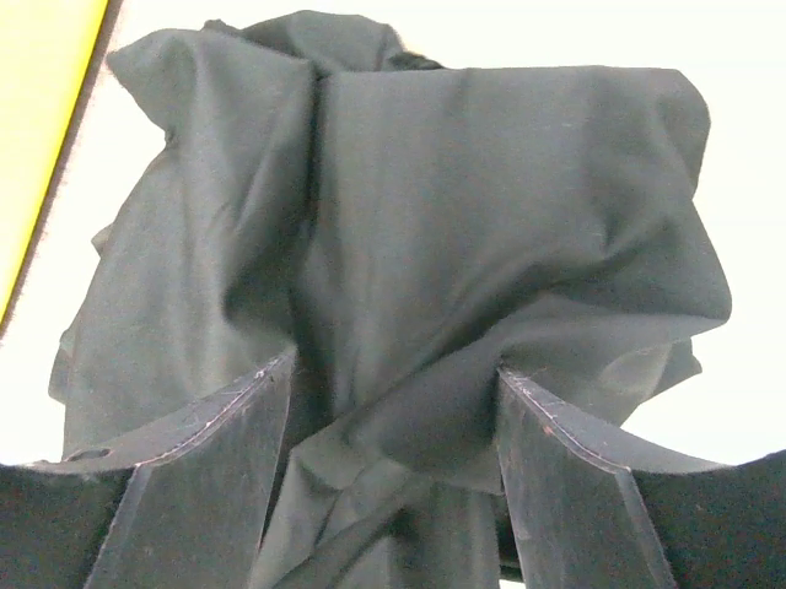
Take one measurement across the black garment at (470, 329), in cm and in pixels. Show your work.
Actual span ≈ 27.7 cm
Edges: (100, 266), (698, 369)
Span in pixels = √((698 - 100)² + (369 - 266)²) = 607 px
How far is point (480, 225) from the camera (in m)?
0.191
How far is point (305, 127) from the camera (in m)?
0.189
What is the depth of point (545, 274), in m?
0.186
